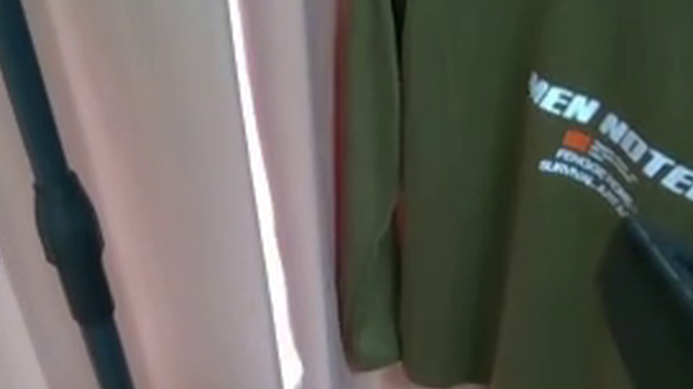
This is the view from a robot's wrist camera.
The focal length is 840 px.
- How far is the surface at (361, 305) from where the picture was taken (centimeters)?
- It's roughly 65.7 centimeters from the lens.
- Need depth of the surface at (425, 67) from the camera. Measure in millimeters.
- The depth is 522 millimeters.
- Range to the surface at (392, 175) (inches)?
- Roughly 22.8 inches from the viewpoint.
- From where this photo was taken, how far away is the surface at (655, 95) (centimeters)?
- It's roughly 44.8 centimeters from the lens.
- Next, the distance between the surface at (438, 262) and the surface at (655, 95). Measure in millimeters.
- About 198 millimeters.
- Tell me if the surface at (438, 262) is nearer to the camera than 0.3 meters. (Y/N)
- N
